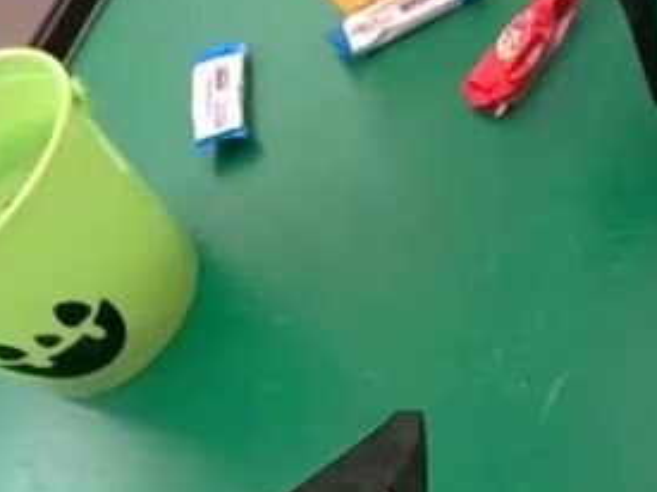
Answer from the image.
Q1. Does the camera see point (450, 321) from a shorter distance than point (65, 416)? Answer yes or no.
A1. Yes

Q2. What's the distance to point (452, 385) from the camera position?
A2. 32.1 cm from the camera.

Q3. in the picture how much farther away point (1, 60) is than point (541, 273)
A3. Close to 7.3 cm.

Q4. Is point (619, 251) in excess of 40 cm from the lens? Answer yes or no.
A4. No

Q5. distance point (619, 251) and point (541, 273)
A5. Just about 3.5 cm.

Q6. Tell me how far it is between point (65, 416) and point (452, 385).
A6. 21.1 cm or so.

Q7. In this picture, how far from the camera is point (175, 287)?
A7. I'd say 41.4 cm.

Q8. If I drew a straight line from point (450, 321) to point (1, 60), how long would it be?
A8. I'd say 24.3 cm.

